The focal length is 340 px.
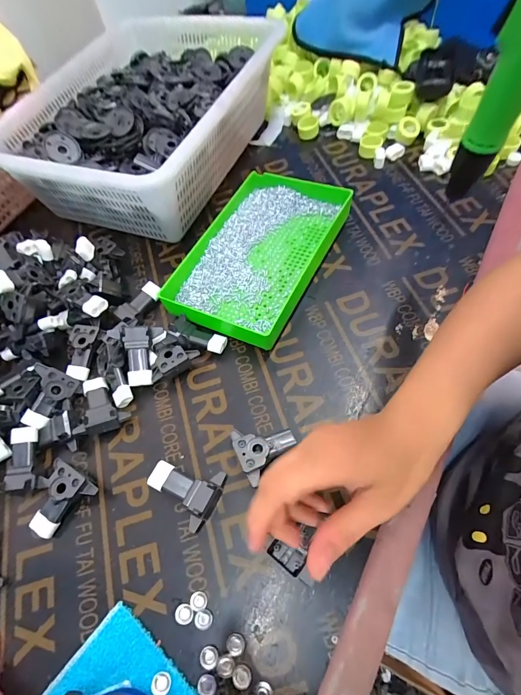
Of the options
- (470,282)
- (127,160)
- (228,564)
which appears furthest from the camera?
(127,160)

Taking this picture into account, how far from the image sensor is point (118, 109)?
1.733ft

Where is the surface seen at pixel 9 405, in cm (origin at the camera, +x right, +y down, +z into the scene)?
(-27.1, 6.6, 35.8)

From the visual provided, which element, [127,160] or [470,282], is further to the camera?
[127,160]

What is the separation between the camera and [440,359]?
0.282m

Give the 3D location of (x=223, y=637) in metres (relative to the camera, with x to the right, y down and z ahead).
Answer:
(-0.030, 0.235, 0.242)

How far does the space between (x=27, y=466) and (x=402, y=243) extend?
1.664 ft

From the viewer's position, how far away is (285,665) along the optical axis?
23.0 cm

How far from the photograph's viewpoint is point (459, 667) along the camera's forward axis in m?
0.348

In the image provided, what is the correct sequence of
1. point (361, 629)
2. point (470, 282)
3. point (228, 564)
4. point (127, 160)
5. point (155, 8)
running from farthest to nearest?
point (155, 8)
point (127, 160)
point (470, 282)
point (228, 564)
point (361, 629)

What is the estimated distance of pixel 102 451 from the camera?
346 millimetres

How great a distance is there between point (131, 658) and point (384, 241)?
1.702 ft

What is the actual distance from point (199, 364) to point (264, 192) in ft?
0.870

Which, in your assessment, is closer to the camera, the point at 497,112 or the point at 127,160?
the point at 497,112

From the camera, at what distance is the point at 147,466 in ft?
1.082

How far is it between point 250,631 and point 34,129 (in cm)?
66.8

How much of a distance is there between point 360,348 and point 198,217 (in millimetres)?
316

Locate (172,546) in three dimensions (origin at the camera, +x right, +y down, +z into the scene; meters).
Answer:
(-0.081, 0.184, 0.286)

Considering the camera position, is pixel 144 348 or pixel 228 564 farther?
pixel 144 348

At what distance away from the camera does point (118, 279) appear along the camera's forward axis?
1.471 feet

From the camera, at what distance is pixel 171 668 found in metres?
0.233

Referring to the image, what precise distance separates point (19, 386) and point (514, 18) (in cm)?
51.7

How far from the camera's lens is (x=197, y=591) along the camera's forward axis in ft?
0.864
